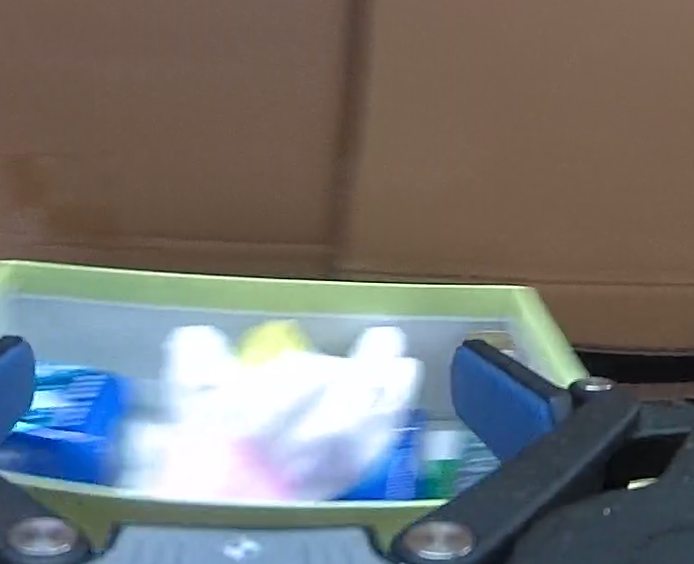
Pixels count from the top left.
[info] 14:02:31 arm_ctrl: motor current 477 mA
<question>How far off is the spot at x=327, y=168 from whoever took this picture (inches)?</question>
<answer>14.8 inches</answer>
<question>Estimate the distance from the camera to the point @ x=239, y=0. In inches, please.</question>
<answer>13.1 inches</answer>
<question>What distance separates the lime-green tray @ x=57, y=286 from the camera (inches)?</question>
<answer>11.4 inches</answer>
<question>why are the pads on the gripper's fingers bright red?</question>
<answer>they're not red, they're blue.</answer>
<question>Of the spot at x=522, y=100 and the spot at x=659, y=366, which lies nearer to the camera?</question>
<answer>the spot at x=522, y=100</answer>
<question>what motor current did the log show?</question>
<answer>the log showed a motor current of 477 mA.</answer>
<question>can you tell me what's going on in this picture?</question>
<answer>a gripper with blue pads is reaching over an open green-rimmed container. inside there's a blurry white item that looks like a plastic bag, along with some blue packages and a bit of something yellow. the backdrop is plain brown.</answer>
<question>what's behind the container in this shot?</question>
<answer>there's a plain brown surface behind it with a dark vertical seam running down it.</answer>
